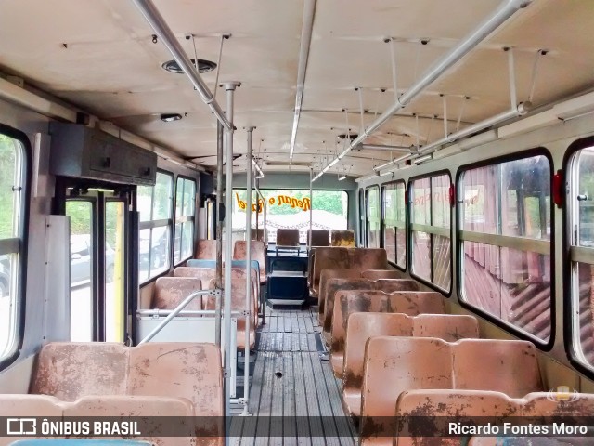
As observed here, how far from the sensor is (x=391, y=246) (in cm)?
775

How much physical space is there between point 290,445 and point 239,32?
8.84 ft

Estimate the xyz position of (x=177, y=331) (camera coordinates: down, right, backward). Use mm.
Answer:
(835, -921, -3814)

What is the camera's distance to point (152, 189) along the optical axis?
5.55m

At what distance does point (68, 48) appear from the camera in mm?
2215

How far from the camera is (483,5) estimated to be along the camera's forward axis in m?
1.76

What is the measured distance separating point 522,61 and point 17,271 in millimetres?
2831

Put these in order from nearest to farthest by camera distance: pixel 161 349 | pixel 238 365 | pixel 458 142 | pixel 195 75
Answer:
pixel 195 75 < pixel 161 349 < pixel 458 142 < pixel 238 365

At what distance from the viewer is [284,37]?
7.17ft

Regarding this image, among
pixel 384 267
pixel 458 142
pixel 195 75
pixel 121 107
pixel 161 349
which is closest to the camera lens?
pixel 195 75

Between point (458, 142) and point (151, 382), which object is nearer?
point (151, 382)

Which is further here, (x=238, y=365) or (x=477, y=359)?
(x=238, y=365)

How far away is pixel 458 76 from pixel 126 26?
1714mm

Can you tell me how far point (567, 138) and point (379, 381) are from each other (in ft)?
5.65

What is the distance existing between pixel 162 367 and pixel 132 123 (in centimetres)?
235

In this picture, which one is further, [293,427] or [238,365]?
[238,365]

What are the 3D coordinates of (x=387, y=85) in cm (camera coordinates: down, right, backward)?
(-83, 55, -298)

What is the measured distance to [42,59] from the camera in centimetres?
234

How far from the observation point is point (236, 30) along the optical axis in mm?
2080

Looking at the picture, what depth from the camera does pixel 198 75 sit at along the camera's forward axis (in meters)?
1.85

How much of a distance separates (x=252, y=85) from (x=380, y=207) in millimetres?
5583

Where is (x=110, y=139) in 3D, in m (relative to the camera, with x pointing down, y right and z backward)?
(-0.57, -1.28, -3.39)

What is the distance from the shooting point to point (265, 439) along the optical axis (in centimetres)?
349
